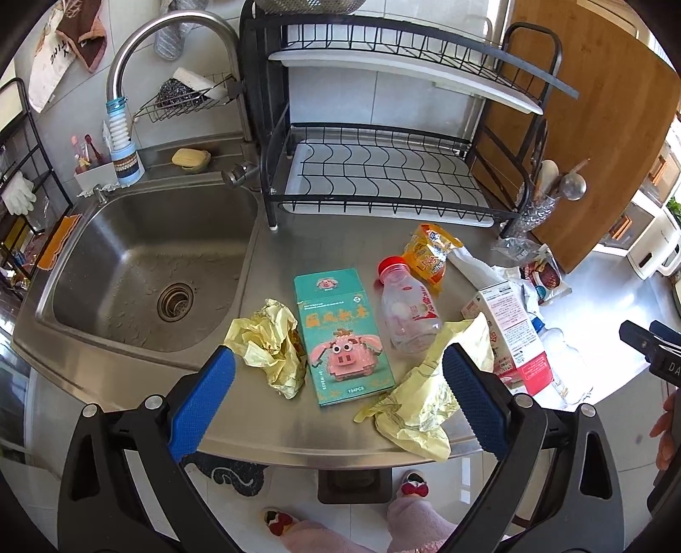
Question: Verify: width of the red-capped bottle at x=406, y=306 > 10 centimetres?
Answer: Nope.

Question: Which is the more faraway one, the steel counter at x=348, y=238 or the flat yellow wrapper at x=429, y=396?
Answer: The steel counter.

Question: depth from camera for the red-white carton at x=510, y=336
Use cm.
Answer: 25.5 centimetres.

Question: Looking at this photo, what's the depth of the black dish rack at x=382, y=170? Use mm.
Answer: 445 millimetres.

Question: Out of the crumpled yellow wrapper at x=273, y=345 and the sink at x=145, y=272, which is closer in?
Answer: The crumpled yellow wrapper.

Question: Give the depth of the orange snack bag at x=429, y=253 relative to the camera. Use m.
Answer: 0.319 metres.

